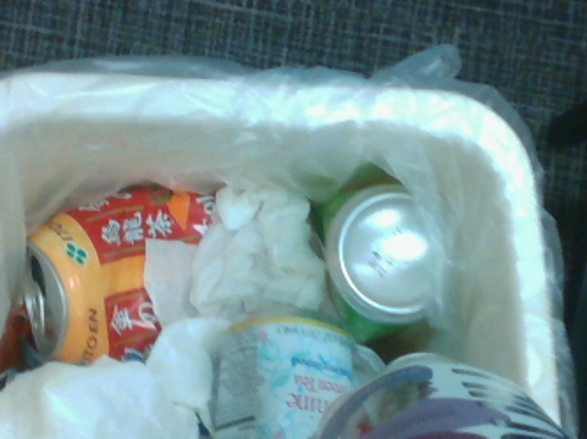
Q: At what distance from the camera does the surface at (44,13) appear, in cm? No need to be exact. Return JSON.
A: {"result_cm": 63}
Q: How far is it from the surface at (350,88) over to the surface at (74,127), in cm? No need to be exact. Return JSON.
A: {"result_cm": 11}
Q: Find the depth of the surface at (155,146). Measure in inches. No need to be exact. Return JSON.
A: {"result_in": 18}
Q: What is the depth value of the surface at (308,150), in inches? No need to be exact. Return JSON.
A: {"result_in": 18}
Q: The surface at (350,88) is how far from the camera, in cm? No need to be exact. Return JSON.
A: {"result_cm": 44}
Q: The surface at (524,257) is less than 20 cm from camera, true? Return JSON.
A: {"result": false}
